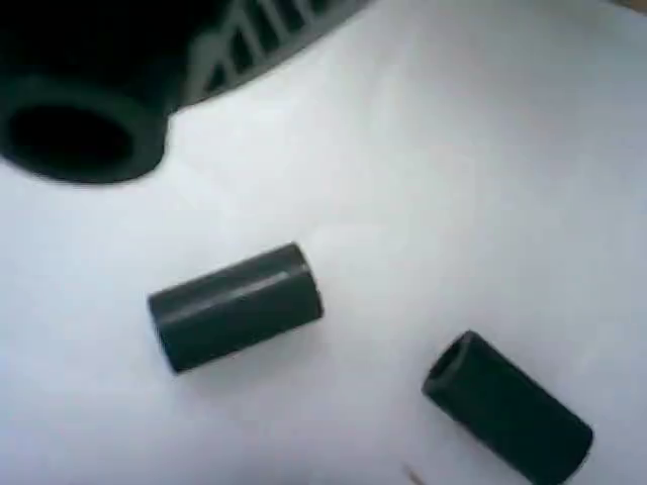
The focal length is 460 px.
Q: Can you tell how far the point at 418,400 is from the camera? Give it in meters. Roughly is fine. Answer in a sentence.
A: From where the picture was taken, the point at 418,400 is about 0.26 meters away.
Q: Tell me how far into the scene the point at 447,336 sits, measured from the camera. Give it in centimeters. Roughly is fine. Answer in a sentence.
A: The estimated depth of the point at 447,336 from the camera is 26 centimeters.
